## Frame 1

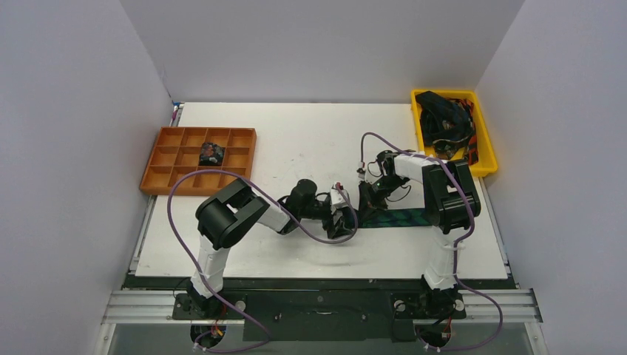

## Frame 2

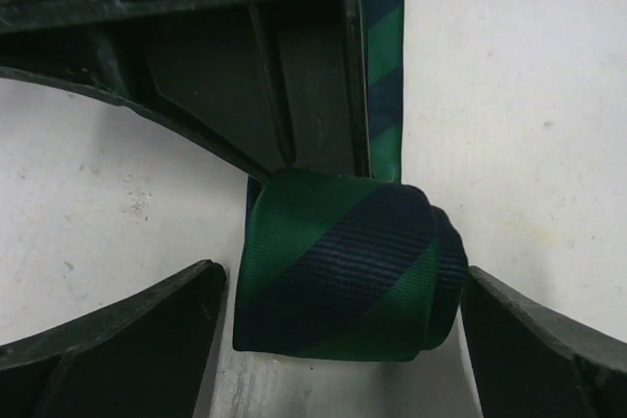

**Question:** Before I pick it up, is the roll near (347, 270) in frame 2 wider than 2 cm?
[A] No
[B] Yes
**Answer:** [B]

